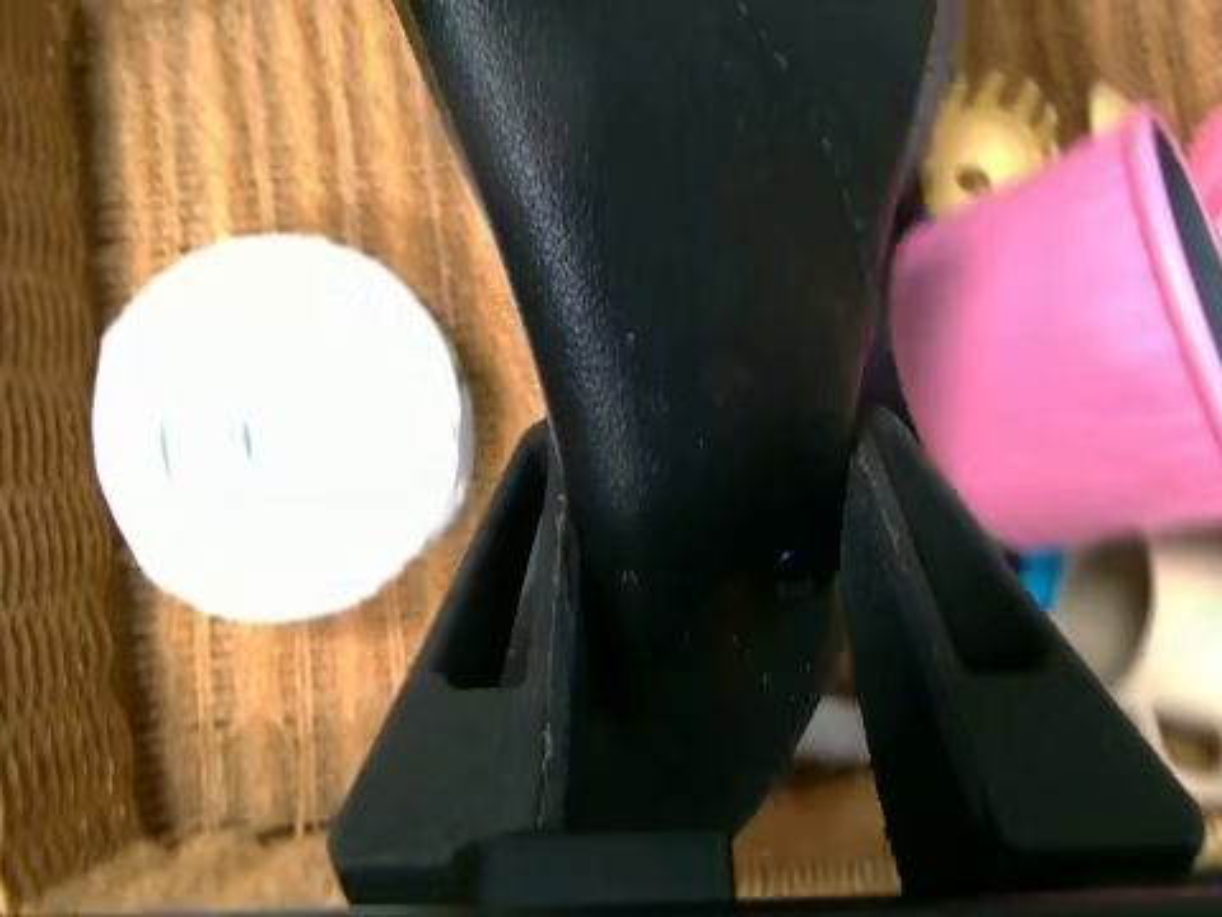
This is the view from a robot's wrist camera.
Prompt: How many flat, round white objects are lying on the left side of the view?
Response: There is one flat, round white object on the left.

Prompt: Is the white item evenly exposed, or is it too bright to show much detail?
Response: It is too bright, so most of its surface detail is washed out.

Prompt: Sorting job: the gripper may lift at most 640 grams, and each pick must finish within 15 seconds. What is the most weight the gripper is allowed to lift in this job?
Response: The gripper may lift at most 640 grams.

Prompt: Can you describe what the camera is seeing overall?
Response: The camera looks down at a brown woven surface with a raised woven side on the left, like a basket. A large black object sits in the middle between the dark gripper fingers, with a round white item to the left. On the right are a pink cup-like item, something yellow and some off-white items.

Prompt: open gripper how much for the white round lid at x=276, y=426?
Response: Measured across, the white round lid at x=276, y=426 comes to 0.099 meters.

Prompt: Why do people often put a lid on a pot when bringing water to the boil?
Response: A lid traps heat and steam, so the water boils sooner and uses less energy.

